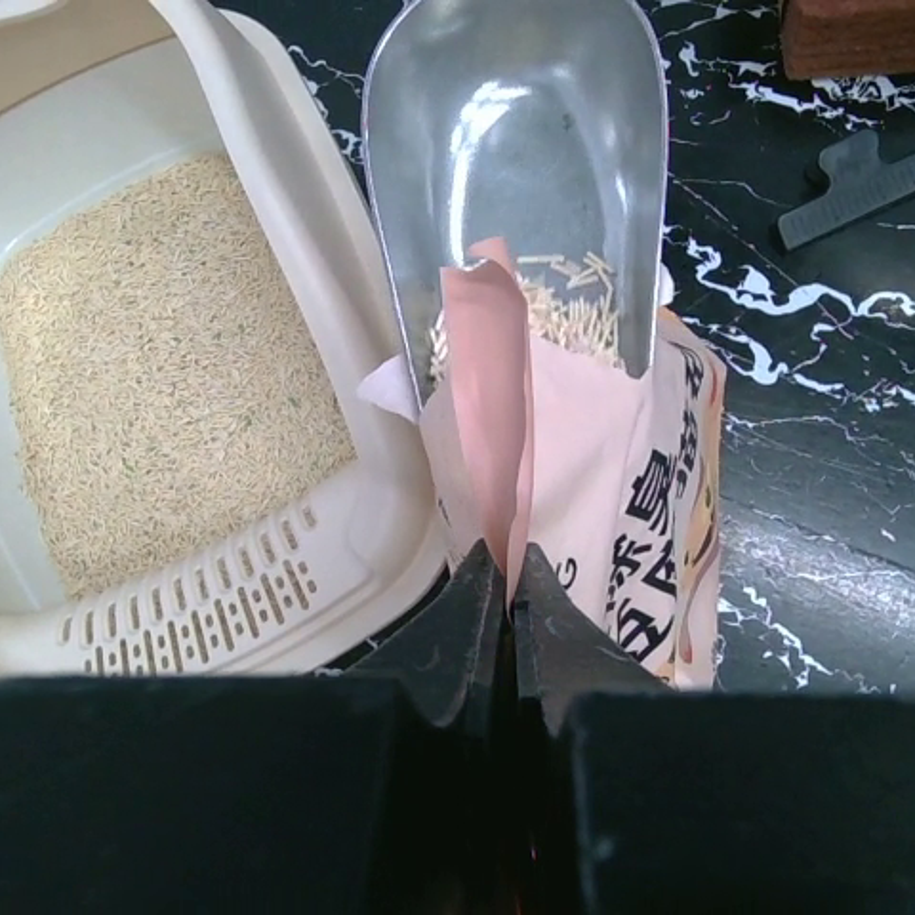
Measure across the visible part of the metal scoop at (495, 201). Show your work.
Physical span ≈ 7.5 cm
Edge pixels: (372, 201), (664, 201)
Span in pixels = 664 − 372 = 292 px
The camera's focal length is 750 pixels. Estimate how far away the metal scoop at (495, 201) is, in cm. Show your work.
Distance = focal length × physical span ÷ span in pixels = 750 × 7.5 ÷ 292 = 19.3 cm
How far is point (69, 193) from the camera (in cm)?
46.9
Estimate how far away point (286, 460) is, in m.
0.429
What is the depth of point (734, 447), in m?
0.403
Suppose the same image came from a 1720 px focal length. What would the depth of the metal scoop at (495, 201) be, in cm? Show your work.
Distance = focal length × physical span ÷ span in pixels = 1720 × 7.5 ÷ 292 = 44.2 cm
